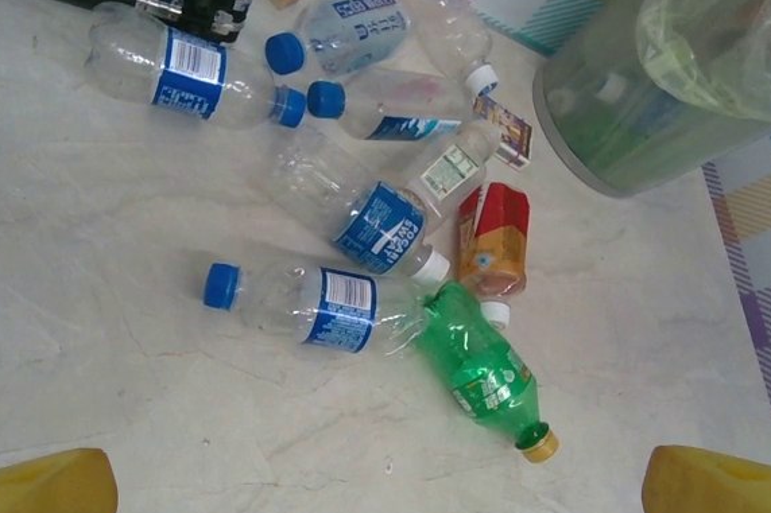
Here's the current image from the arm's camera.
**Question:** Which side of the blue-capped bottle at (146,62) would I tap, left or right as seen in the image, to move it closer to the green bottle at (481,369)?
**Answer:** left

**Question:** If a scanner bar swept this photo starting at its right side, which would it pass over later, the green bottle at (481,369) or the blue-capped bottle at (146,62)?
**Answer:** the blue-capped bottle

